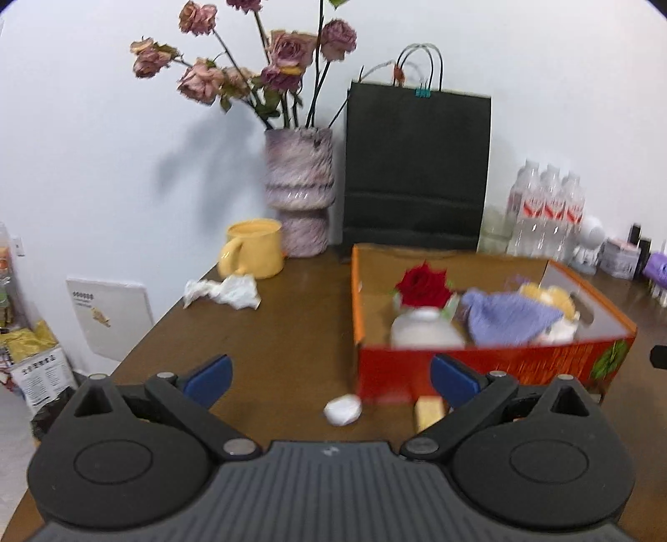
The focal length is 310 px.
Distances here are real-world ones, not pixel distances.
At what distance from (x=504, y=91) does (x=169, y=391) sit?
741 mm

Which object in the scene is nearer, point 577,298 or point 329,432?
point 329,432

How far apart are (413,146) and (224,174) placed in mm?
419

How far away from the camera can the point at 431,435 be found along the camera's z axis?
63mm

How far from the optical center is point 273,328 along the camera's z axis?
1.232 ft

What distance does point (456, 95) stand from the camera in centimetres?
44.2

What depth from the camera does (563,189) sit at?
544mm

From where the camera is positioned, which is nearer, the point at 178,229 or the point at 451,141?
the point at 451,141

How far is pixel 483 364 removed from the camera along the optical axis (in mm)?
232

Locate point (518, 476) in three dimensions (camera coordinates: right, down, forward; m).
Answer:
(0.036, 0.038, 0.043)

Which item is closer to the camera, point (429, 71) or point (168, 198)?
point (429, 71)

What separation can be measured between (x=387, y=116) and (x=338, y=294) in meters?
0.312

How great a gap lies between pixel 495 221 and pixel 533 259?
20.6 cm

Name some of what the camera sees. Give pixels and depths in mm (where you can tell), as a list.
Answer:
- black paper bag [417,167]: 502 mm
- open orange-red cardboard box [480,367]
- yellow mug [254,248]: 480 mm
- crumpled white tissue [225,293]: 424 mm
- brown wooden table [271,329]: 373 mm
- white rounded bottle [425,332]: 299 mm

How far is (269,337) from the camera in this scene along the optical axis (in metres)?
0.359

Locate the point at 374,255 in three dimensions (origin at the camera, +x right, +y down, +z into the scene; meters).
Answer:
(0.060, -0.034, 0.437)

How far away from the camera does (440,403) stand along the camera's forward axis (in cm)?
24.8

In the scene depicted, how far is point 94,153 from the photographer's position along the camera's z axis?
649 millimetres
